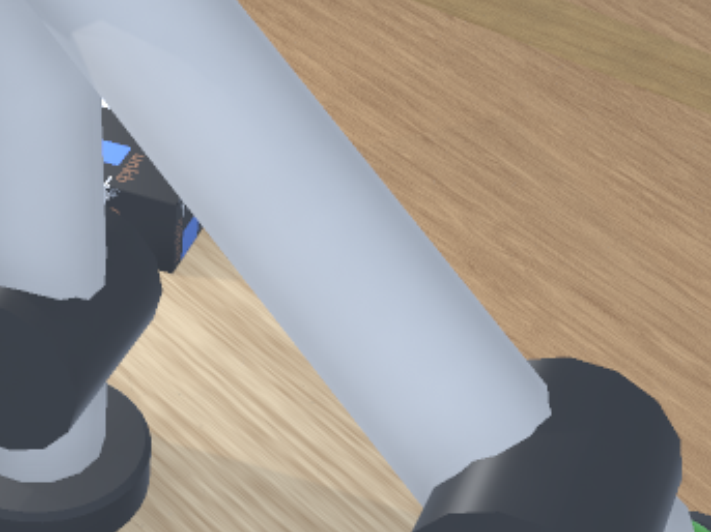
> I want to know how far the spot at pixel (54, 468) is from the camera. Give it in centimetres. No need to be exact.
113
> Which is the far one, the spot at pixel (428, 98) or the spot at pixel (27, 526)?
spot at pixel (428, 98)
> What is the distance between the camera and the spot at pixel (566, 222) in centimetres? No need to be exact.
262
